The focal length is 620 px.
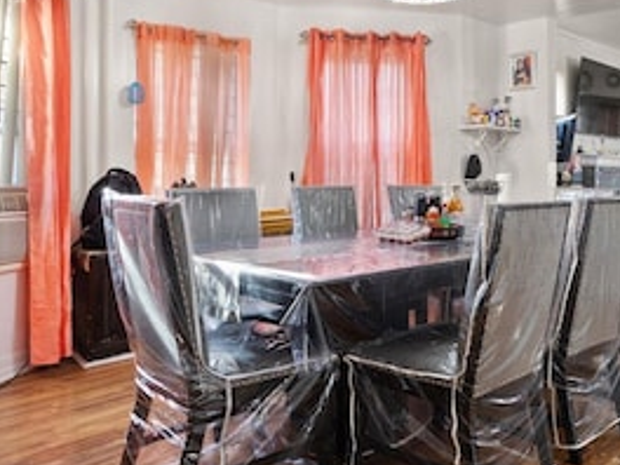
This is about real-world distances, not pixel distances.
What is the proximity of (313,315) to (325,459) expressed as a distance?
58 centimetres

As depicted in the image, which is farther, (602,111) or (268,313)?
(602,111)

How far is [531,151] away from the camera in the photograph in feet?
16.4

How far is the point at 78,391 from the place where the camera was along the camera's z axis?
337 cm

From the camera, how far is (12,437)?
2851 millimetres

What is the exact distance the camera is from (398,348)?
2223 mm

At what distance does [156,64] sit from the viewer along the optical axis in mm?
4170

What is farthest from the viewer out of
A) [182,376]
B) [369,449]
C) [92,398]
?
[92,398]

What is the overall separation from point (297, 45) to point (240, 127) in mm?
851

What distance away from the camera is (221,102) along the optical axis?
448cm

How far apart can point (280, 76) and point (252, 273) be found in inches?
114

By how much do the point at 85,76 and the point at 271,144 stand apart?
1394 millimetres

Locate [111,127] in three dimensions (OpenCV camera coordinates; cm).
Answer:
(-120, -68, 409)

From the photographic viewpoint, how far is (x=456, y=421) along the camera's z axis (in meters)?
1.93

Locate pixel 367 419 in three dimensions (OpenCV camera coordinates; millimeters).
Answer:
(227, 654, 2305)

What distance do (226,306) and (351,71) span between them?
277 cm

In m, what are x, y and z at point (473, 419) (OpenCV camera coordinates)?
(0.51, 0.56, 1.92)

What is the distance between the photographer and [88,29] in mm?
3912

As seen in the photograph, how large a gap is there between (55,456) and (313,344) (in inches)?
45.4

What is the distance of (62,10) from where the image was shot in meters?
3.57

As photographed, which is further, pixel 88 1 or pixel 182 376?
pixel 88 1

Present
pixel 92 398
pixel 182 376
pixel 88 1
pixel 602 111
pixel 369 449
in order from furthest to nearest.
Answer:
pixel 602 111 > pixel 88 1 > pixel 92 398 > pixel 369 449 > pixel 182 376

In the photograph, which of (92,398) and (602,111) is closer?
(92,398)
